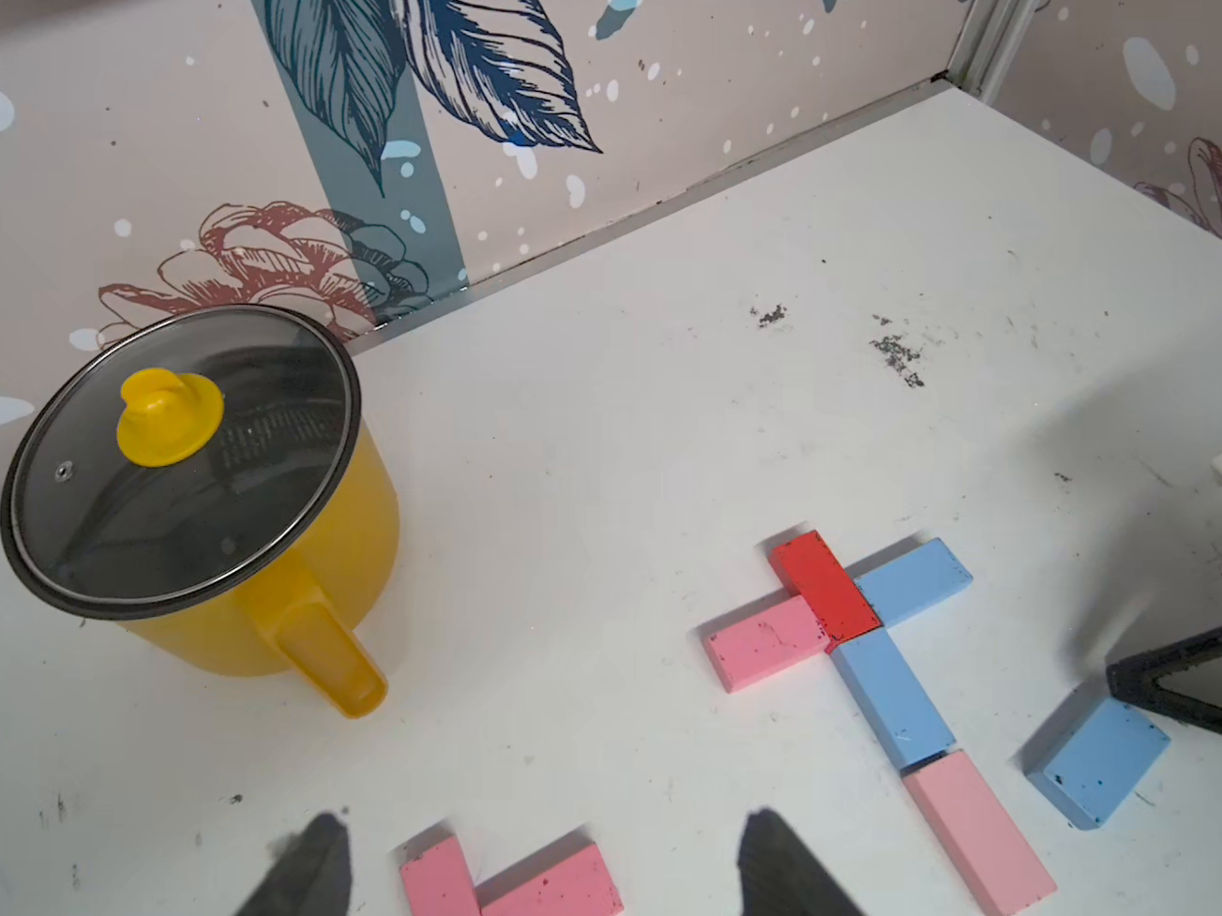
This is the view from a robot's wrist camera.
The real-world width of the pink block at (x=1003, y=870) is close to 3 centimeters.
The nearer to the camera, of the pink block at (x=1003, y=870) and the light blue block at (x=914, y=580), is the pink block.
